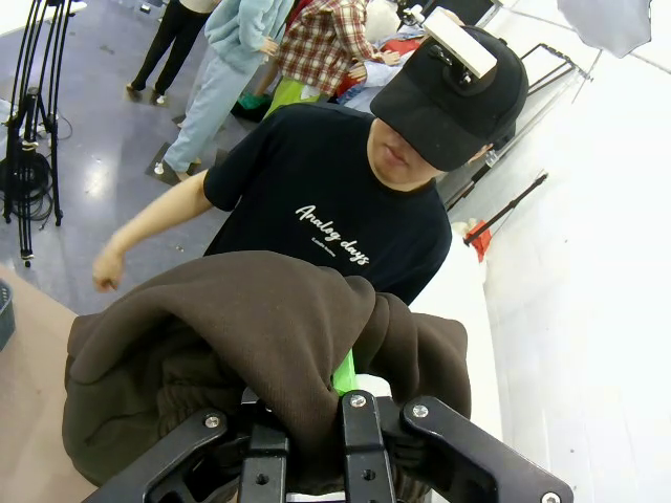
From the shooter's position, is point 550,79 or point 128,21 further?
point 128,21

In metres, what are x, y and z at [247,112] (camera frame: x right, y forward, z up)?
(-0.737, 3.013, 1.251)

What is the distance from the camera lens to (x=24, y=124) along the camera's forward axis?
1.041 m

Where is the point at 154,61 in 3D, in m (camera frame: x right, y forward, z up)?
(-1.358, 2.374, 1.499)

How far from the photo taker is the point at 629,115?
1.703 metres

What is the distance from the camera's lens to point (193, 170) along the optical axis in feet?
7.762

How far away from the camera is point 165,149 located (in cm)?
234.6

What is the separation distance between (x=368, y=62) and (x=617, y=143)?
60.63 inches

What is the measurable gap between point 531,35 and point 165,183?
12.861 feet

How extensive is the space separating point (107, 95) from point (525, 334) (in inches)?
126.83

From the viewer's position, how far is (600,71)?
2.088m

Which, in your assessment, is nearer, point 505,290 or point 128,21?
point 505,290

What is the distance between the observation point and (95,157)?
77.31 inches

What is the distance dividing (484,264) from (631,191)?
45.10 inches

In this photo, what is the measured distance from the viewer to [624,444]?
1068mm

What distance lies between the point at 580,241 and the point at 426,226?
5.380ft

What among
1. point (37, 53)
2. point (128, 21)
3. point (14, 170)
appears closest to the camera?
point (14, 170)

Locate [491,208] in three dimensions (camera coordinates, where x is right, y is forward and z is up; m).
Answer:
(1.177, 2.694, 0.394)

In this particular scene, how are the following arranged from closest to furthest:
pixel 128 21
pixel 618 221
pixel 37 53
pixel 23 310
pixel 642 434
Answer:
pixel 23 310, pixel 642 434, pixel 618 221, pixel 37 53, pixel 128 21

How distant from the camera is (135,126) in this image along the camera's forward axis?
2.301 m

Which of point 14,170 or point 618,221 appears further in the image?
point 618,221

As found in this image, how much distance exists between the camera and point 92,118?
210.5cm

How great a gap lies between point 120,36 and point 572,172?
402.5cm
